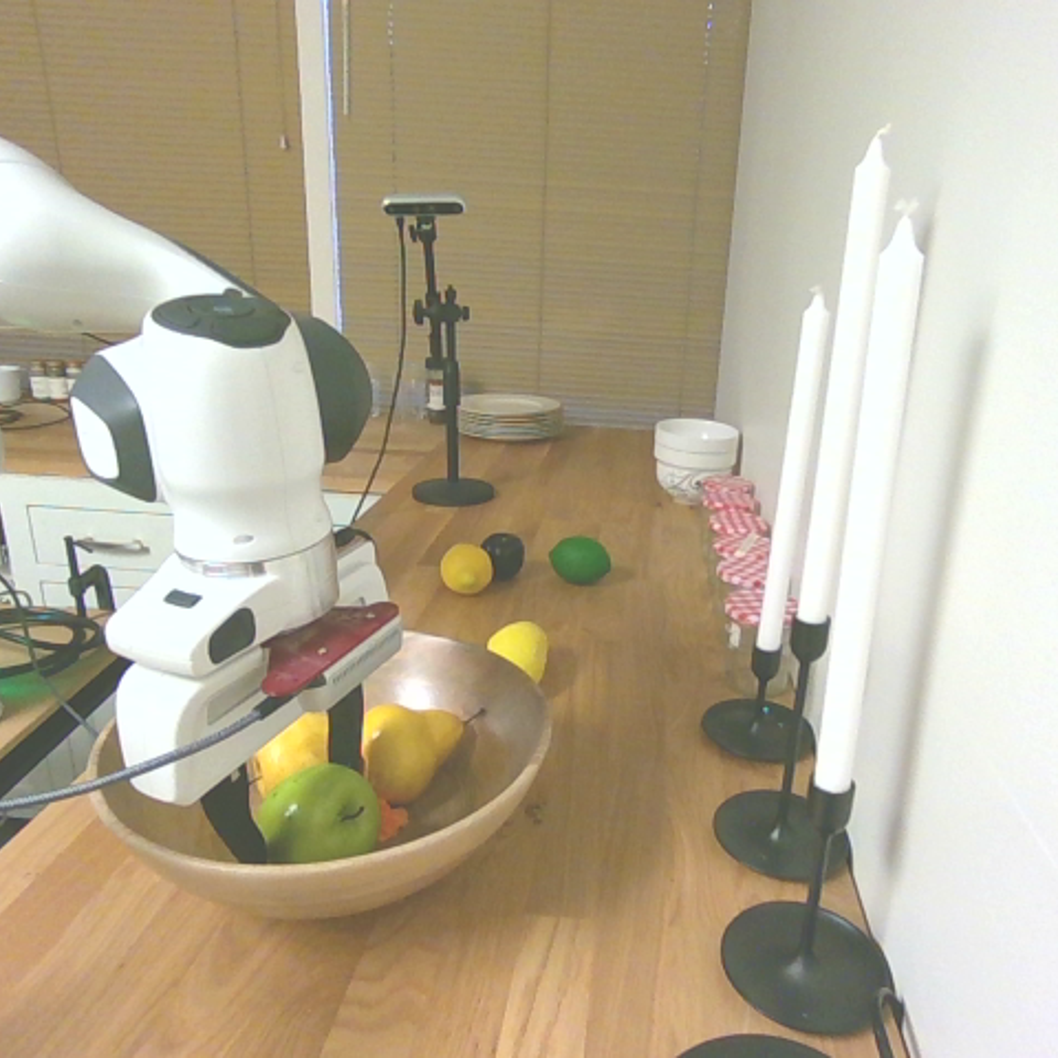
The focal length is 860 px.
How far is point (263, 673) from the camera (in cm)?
50.5
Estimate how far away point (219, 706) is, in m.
0.476
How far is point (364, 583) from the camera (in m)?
0.573
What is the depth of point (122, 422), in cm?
46.0
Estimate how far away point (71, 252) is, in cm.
59.9
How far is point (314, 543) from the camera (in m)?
0.484
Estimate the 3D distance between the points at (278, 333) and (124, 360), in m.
0.102
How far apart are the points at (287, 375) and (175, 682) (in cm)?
16.8
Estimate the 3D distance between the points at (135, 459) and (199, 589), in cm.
8.0
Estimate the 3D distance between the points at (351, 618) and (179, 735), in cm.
14.5
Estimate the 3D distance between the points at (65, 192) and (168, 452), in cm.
30.4
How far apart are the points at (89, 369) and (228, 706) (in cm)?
20.5
